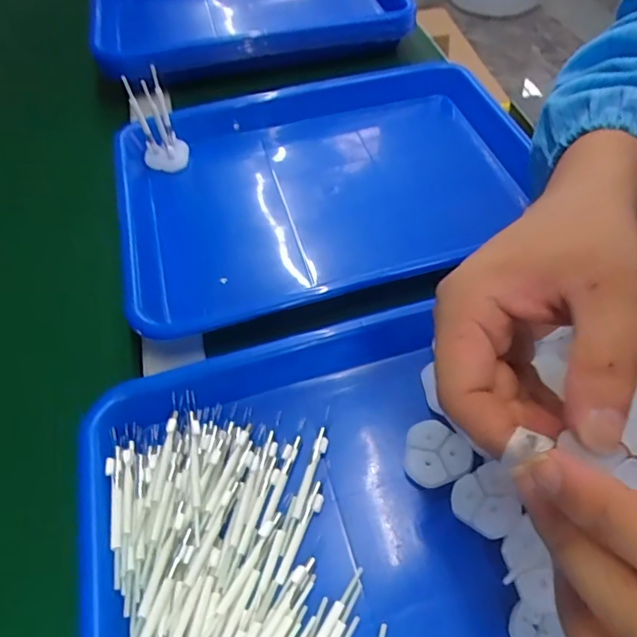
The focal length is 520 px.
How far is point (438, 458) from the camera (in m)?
0.28
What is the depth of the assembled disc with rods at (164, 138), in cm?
43.3
